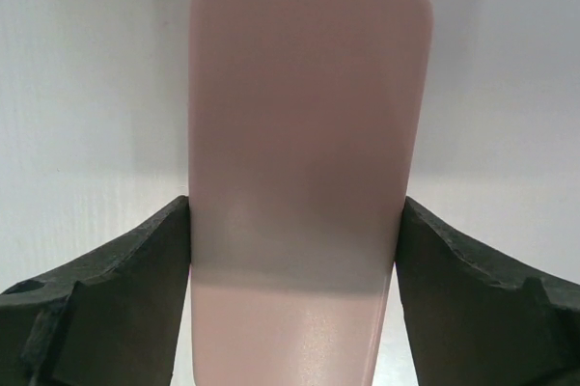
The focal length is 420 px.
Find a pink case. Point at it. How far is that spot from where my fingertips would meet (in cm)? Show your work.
Where the fingertips would meet: at (294, 204), depth ≈ 14.9 cm
Pink case: at (312, 30), depth ≈ 11.2 cm
Ahead = object depth - fingertip depth = 11.2 - 14.9 = -3.7 cm
Right of the fingertips ≈ 0.5 cm
Down from the fingertips ≈ -5.1 cm
Straight-line distance = √(ahead² + right² + down²) = √((-3.7)² + 0.5² + (-5.1)²) = 6.3 cm
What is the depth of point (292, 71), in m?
0.116
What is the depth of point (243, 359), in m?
0.146
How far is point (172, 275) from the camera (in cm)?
11.5
